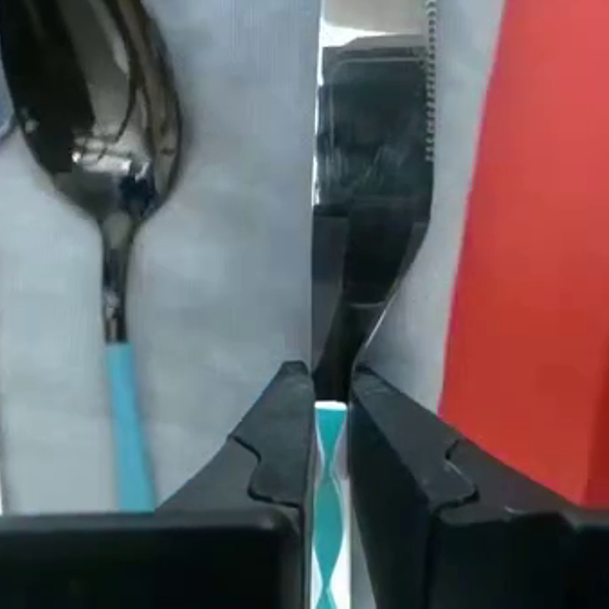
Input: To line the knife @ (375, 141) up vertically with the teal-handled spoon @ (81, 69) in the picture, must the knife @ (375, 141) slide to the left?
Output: yes
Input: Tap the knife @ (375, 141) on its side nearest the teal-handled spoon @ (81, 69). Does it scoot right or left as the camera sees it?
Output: right
